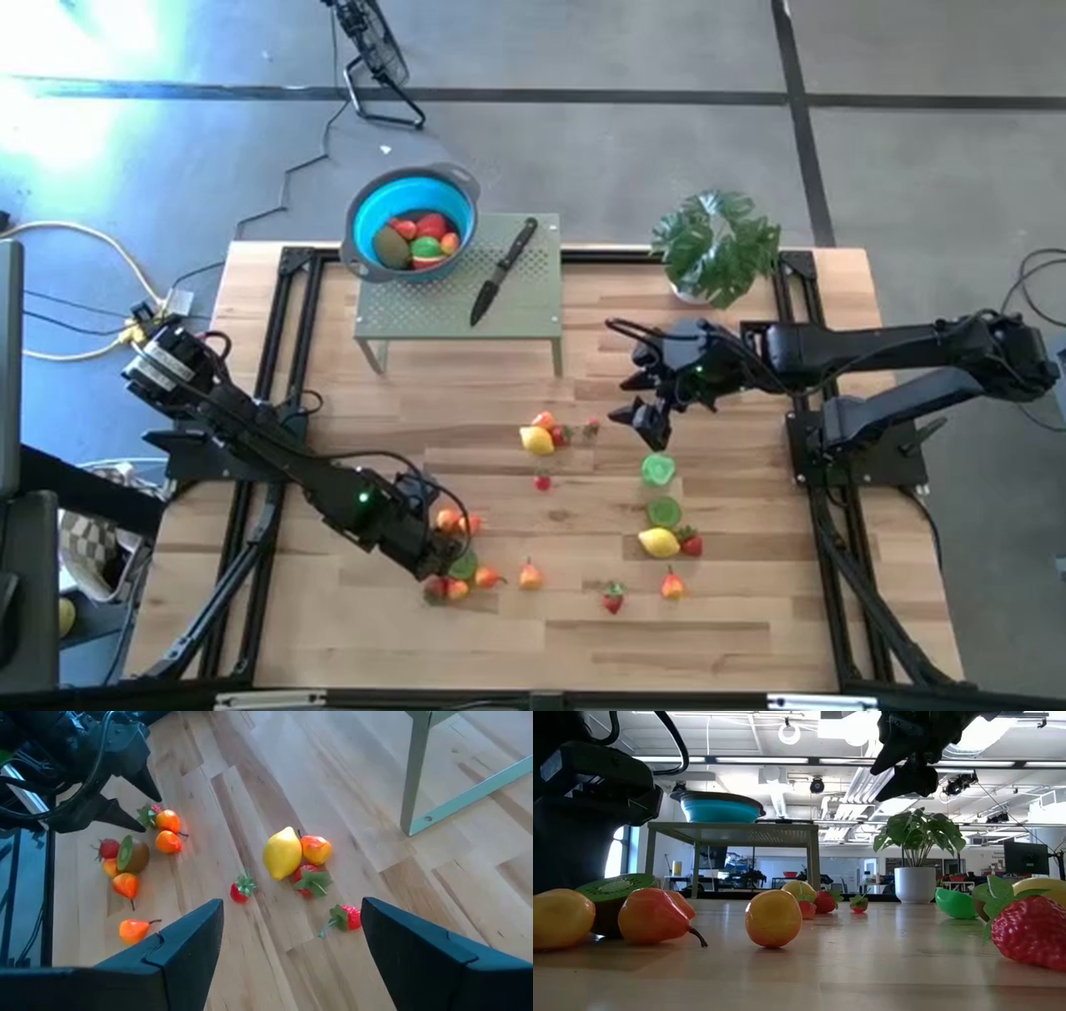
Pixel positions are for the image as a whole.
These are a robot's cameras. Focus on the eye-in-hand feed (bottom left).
Query: Follow the gripper's pointing line: does it get within 0.9 inches of the lemon at (282, 853)? (Y/N)
Result: N
Query: Distance from the jaw tips to the lemon at (282, 853) along the approach axis (inches)?
Result: around 6.8 inches
